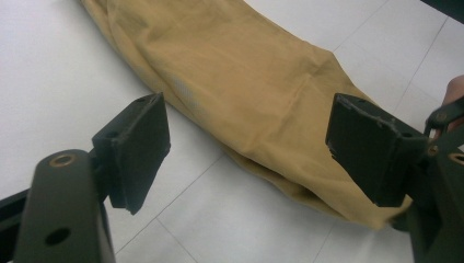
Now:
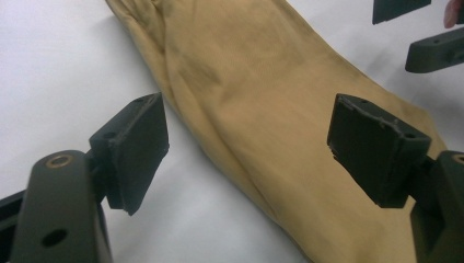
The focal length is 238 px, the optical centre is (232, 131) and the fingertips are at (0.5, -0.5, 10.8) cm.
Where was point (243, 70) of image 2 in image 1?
[169, 21]
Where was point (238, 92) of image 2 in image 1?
[164, 35]
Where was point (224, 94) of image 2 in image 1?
[152, 35]
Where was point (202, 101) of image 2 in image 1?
[135, 41]
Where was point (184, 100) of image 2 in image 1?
[122, 42]
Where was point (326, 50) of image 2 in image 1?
[250, 13]
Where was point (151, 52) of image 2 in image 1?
[98, 12]
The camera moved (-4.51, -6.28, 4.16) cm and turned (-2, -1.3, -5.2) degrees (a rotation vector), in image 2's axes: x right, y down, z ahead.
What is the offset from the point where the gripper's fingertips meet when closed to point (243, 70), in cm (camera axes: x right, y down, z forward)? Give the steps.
Same point in image 1: (169, 21)
Lens distortion: small
Without the rotation = (169, 21) rotated by (2, 1.3, 5.2) degrees = (184, 6)
Disparity in y = 6 − 70 = -64 px
Pixels from centre = 6 − 131 = -125 px
Depth = (focal length × move down − pixels from centre × move ahead) ÷ disparity = (238 × (-6.28) − (-125) × 4.16) ÷ (-64) = (-1494.64 − (-520)) ÷ (-64) = -974.64 ÷ (-64) = 15.2 cm
Right of the camera = (x − centre x) × depth ÷ focal length = (243 − 232) × 15.2 ÷ 238 = 0.7 cm
Down from the camera = (y − centre y) × depth ÷ focal length = (70 − 131) × 15.2 ÷ 238 = -3.9 cm
From the fingertips = (right, down, depth) − fingertips = (0.7, -3.9, 15.2) − (0.5, -0.5, 10.8) = (0.2, -3.4, 4.4) cm
Would closing now pinch that exact spot? no
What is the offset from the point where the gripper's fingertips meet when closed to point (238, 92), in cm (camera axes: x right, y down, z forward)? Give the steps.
Same point in image 1: (164, 35)
Lens distortion: small
Without the rotation = (164, 35) rotated by (2, 1.3, 5.2) degrees = (178, 20)
Disparity in y = 20 − 92 = -72 px
Pixels from centre = 20 − 131 = -111 px
Depth = (focal length × move down − pixels from centre × move ahead) ÷ disparity = (238 × (-6.28) − (-111) × 4.16) ÷ (-72) = (-1494.64 − (-461.76)) ÷ (-72) = -1032.88 ÷ (-72) = 14.3 cm
Right of the camera = (x − centre x) × depth ÷ focal length = (238 − 232) × 14.3 ÷ 238 = 0.4 cm
Down from the camera = (y − centre y) × depth ÷ focal length = (92 − 131) × 14.3 ÷ 238 = -2.3 cm
From the fingertips = (right, down, depth) − fingertips = (0.4, -2.3, 14.3) − (0.5, -0.5, 10.8) = (-0.1, -1.8, 3.5) cm
Would closing now pinch that exact spot? no
